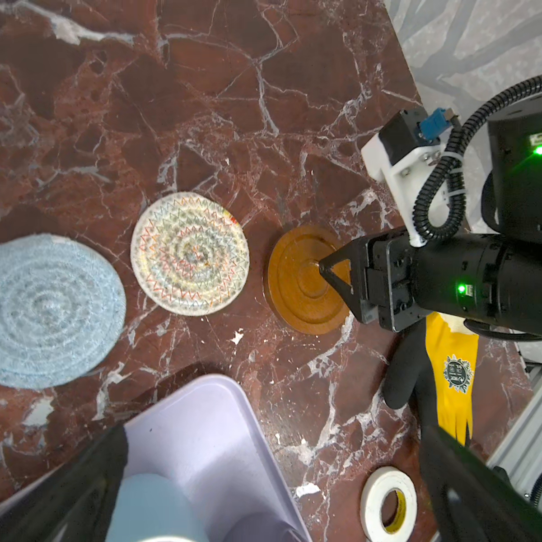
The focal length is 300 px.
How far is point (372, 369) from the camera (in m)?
0.356
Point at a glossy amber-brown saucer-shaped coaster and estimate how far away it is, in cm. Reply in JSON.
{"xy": [306, 301], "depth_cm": 31.9}
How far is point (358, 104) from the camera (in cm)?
40.4
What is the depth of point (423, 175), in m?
0.213
